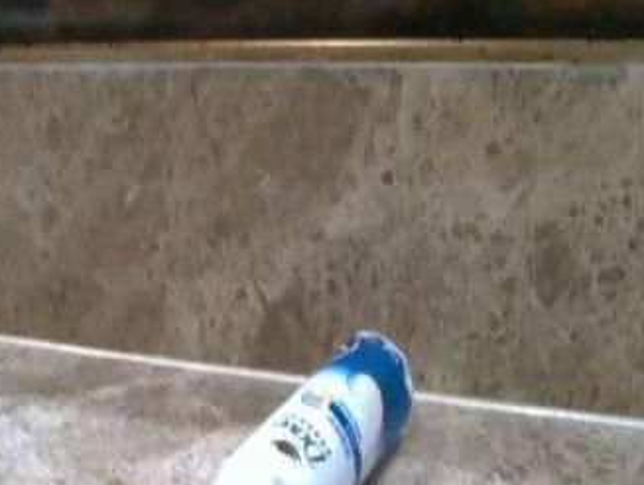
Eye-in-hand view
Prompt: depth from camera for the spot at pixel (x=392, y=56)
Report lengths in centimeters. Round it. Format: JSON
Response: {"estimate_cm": 30}

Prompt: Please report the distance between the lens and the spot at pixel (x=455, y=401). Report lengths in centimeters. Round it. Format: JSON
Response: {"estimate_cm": 32}

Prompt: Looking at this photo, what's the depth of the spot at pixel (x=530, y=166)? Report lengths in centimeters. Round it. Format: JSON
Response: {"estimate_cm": 30}

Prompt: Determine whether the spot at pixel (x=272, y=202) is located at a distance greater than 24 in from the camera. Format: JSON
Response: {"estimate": false}

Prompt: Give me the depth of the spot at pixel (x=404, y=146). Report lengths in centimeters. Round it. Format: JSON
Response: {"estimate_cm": 31}

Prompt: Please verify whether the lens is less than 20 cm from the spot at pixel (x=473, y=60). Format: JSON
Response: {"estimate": false}

